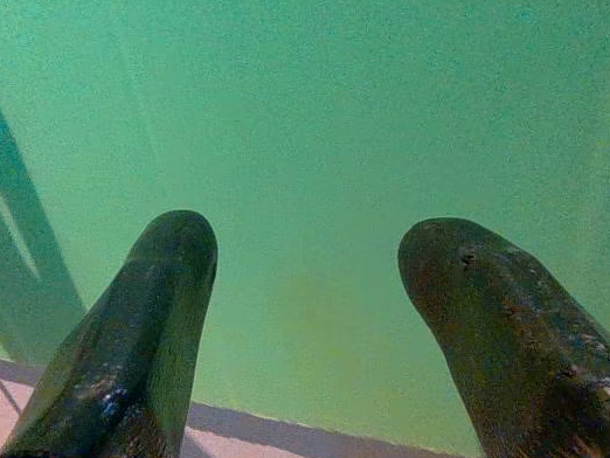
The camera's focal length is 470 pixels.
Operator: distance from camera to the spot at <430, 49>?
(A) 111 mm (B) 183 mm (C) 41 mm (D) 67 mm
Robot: A
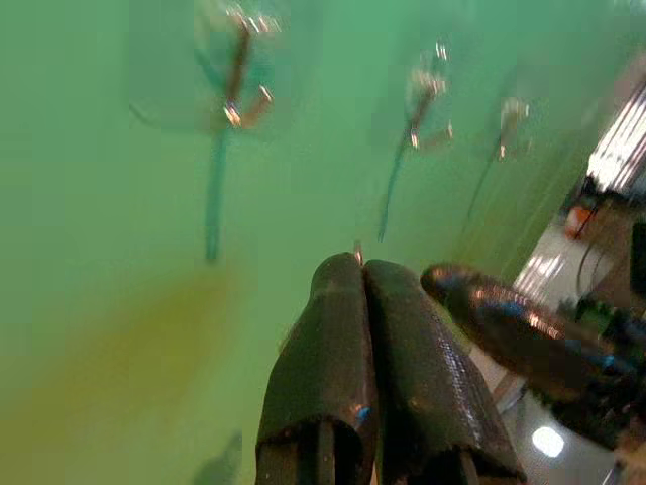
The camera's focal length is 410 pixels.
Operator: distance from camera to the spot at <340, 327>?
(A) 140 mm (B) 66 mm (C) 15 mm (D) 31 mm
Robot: B
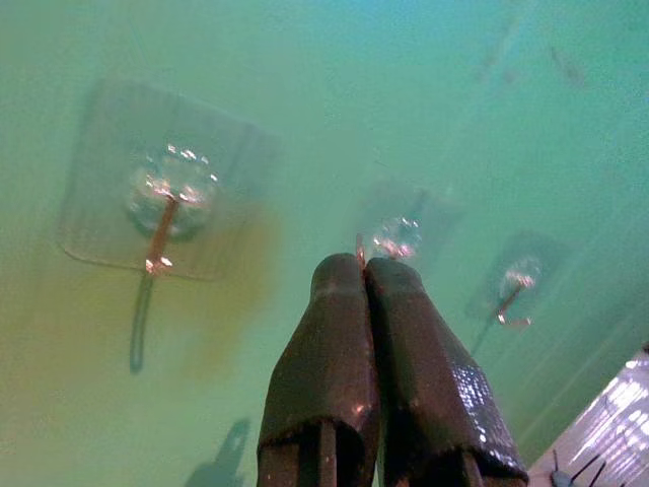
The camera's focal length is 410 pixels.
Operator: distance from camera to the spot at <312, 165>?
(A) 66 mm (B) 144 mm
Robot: B
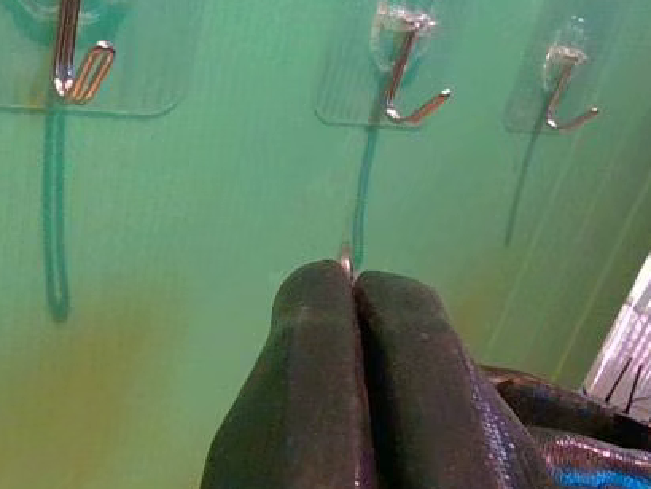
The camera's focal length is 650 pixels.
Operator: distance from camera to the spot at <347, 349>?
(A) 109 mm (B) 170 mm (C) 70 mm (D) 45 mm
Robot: C
